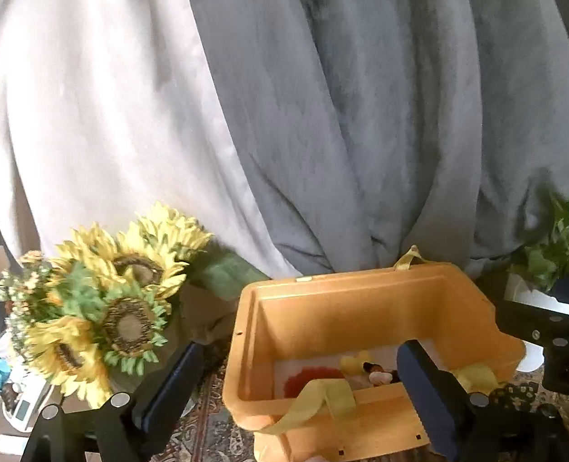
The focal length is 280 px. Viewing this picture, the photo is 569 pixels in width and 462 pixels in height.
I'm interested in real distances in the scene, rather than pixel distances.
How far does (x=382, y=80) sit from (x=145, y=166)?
316mm

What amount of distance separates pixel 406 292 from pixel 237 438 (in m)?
0.298

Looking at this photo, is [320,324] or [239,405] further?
[320,324]

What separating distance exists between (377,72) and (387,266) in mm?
276

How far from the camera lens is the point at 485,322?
0.782ft

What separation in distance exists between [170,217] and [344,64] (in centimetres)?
28.1

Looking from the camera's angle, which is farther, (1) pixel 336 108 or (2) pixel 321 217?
(2) pixel 321 217

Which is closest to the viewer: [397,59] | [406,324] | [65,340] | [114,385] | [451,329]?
[65,340]

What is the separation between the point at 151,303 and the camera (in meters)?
0.203

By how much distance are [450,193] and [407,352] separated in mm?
273

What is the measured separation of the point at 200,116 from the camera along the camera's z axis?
0.355 meters

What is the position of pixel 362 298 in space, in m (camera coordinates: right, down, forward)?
(0.102, 0.088, 0.349)

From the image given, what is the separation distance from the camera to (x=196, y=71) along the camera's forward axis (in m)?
0.340

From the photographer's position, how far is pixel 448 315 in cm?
32.6

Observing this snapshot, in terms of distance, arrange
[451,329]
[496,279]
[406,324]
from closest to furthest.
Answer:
[451,329]
[406,324]
[496,279]

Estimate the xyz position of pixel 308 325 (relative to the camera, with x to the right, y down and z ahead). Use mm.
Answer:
(32, 129, 364)

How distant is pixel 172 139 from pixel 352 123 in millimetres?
214

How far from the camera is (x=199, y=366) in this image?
0.100 m

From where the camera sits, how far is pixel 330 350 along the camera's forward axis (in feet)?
1.251

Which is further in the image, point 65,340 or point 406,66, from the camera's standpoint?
point 406,66

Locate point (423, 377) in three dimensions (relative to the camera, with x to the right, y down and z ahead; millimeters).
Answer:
(48, 50, 78)

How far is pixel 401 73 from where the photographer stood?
29.9 cm

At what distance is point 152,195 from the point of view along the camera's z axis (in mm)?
357
